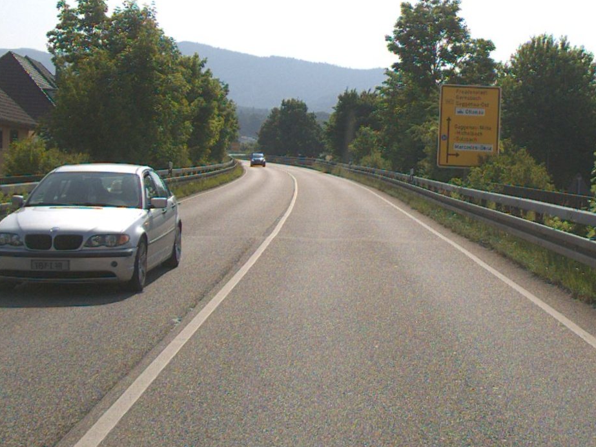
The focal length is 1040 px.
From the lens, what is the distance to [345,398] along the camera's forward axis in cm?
682

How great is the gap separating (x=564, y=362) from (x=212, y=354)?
109 inches

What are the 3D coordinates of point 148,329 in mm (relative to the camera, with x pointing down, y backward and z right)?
(909, -9708, -1351)

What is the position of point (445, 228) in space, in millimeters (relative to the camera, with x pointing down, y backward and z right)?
(128, -24369, 3478)

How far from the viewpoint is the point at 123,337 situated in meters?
9.15

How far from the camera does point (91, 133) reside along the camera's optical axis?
3582 centimetres

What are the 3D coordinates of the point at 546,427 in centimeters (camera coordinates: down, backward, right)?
(116, -619, 148)

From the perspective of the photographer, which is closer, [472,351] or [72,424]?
[72,424]

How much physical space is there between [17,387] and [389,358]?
2781 millimetres

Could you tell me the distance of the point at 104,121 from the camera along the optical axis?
3577cm

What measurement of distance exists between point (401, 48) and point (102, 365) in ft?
168

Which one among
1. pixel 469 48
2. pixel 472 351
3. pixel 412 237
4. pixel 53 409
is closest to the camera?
pixel 53 409

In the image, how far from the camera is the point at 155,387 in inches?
281

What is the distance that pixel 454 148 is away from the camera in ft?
129

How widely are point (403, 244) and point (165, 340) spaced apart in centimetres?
1086

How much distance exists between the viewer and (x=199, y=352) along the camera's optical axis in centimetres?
848

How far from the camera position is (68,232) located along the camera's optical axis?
12755 millimetres

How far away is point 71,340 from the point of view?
9079 mm

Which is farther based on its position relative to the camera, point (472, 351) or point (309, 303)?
point (309, 303)

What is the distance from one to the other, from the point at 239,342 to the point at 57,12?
1370 inches

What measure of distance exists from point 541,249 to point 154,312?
632cm

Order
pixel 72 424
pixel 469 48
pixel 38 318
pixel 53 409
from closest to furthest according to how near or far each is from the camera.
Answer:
pixel 72 424
pixel 53 409
pixel 38 318
pixel 469 48

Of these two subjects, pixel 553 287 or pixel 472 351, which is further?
pixel 553 287
